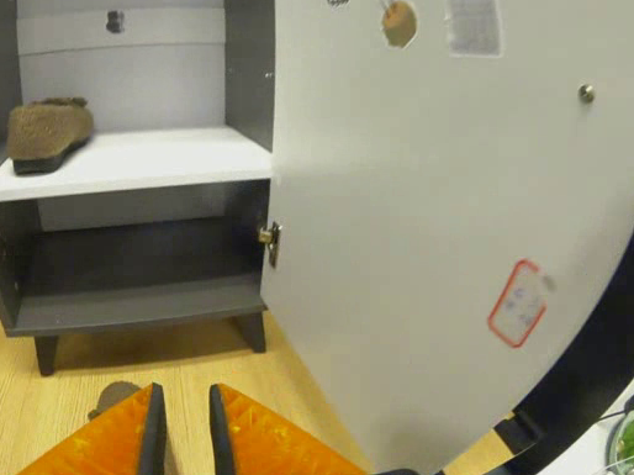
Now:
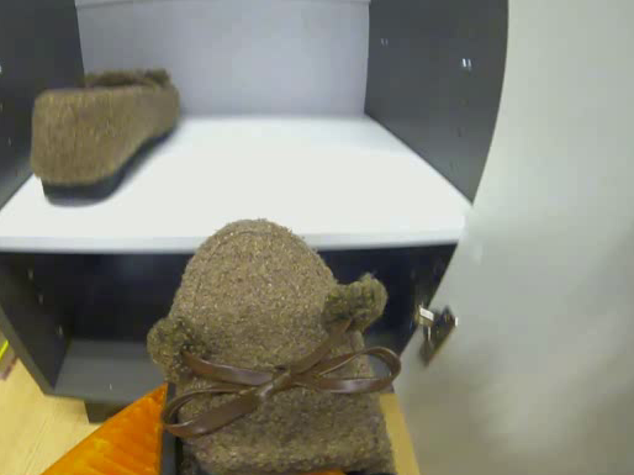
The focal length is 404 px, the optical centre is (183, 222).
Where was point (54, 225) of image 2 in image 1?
[23, 184]
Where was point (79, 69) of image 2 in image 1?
[20, 101]
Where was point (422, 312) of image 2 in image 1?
[263, 233]
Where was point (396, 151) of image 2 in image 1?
[243, 142]
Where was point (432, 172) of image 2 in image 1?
[262, 149]
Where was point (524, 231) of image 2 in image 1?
[302, 156]
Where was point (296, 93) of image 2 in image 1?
[173, 113]
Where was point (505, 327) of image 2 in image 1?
[308, 214]
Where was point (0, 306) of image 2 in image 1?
out of view
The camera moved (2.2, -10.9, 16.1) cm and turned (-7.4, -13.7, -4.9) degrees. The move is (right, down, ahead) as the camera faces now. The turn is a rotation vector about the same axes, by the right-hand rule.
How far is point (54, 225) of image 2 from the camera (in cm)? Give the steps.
In image 1: (23, 184)
Lens distortion: too large to triangulate
Depth by eye ≈ 25.5 cm
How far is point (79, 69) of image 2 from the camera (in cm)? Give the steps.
In image 1: (20, 101)
Lens distortion: too large to triangulate
Depth by eye ≈ 41.2 cm
